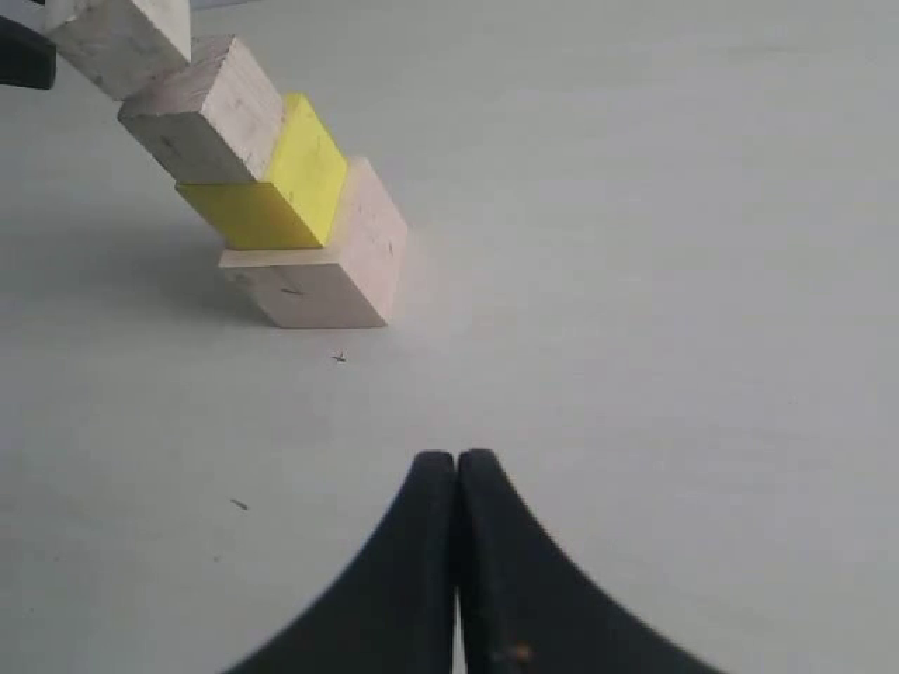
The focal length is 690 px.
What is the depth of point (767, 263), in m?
0.394
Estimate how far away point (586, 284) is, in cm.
42.2
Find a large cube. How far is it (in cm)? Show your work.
Location: (211, 122)
Opposite edges: (164, 166), (264, 76)
Apparent size = √((264 − 164)² + (166 − 76)²) = 135 px
Physical size ≈ 6.7 cm
Depth = focal length × physical size / apparent size = 690 × 6.7 / 135 = 34.2 cm
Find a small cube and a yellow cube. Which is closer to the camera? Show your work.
Small cube: pixel (339, 284), depth ≈ 40.7 cm
Yellow cube: pixel (283, 211), depth ≈ 36.5 cm
Depths: 36.5 < 40.7
Closer: yellow cube
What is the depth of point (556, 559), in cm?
8.3
